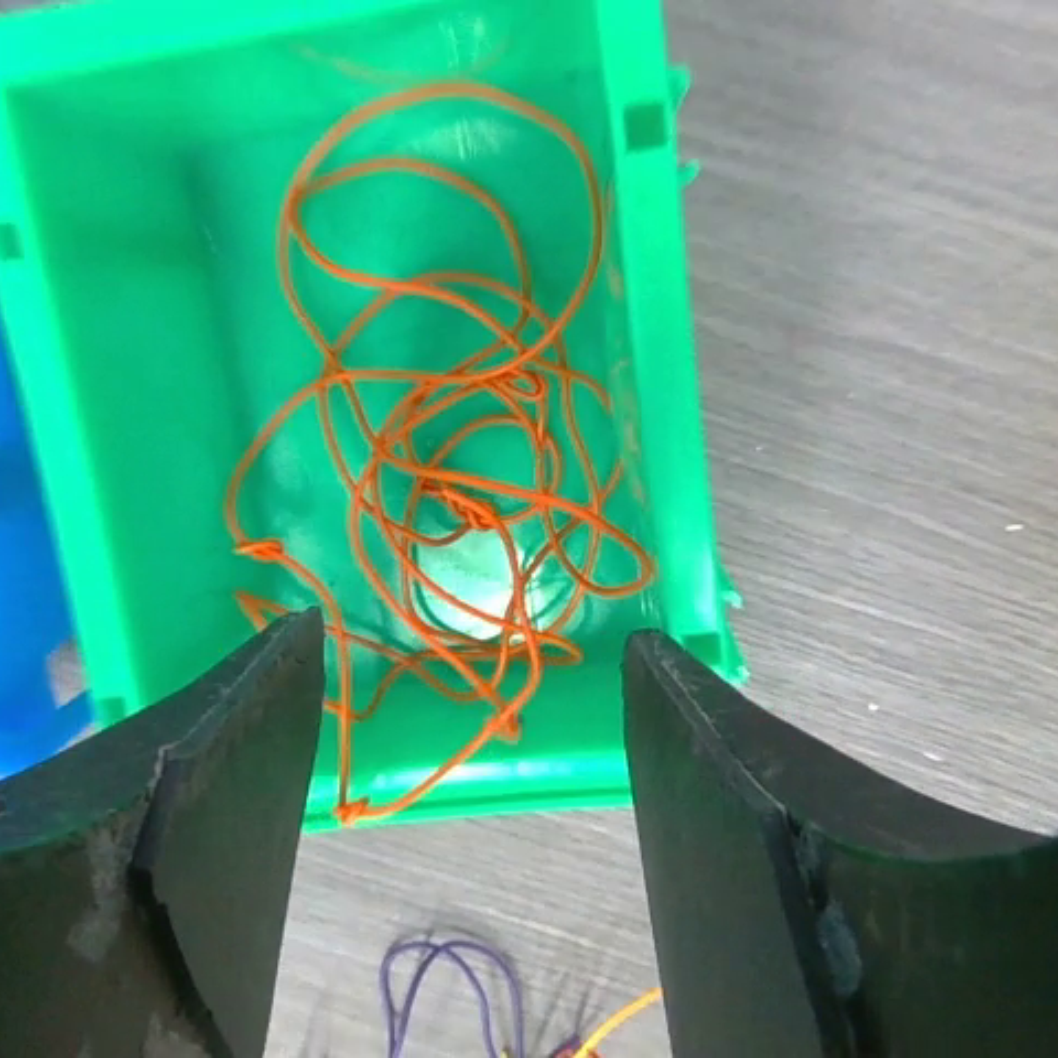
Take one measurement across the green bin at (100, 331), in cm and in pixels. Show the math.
Physical span ≈ 12.1 cm
Edge pixels: (30, 434), (697, 370)
Span in the image = sqrt((697 - 30)^2 + (434 - 370)^2) = 670 px
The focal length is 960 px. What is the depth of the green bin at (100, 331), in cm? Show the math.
Depth = focal length * physical span / span in the image = 960 * 12.1 / 670 = 17.3 cm
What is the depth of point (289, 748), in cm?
11.8
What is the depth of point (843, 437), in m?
0.236
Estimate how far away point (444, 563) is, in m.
0.250
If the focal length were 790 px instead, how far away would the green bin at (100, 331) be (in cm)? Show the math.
Depth = focal length * physical span / span in the image = 790 * 12.1 / 670 = 14.3 cm
